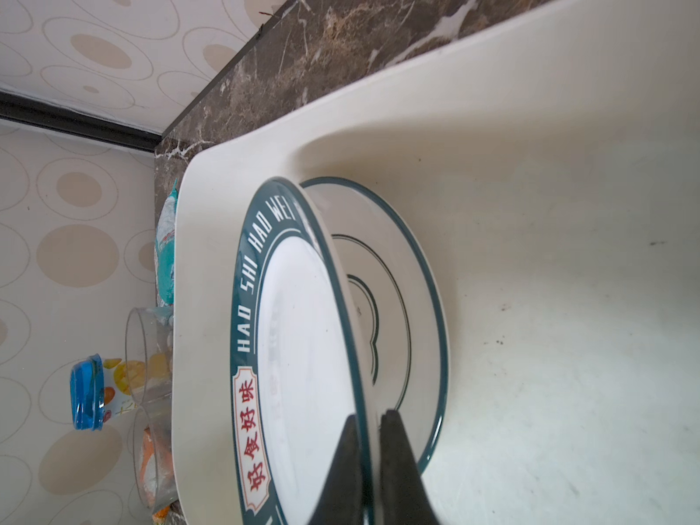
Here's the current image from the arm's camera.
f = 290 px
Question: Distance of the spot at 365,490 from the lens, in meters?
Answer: Looks like 0.070 meters.

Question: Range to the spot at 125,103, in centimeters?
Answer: Maybe 51.9 centimeters.

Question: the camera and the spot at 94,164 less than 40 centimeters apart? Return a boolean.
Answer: false

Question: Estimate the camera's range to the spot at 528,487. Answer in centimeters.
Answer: Roughly 12.8 centimeters from the viewpoint.

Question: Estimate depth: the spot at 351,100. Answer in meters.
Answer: It's about 0.110 meters away.

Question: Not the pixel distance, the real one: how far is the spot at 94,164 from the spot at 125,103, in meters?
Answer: Roughly 0.145 meters.

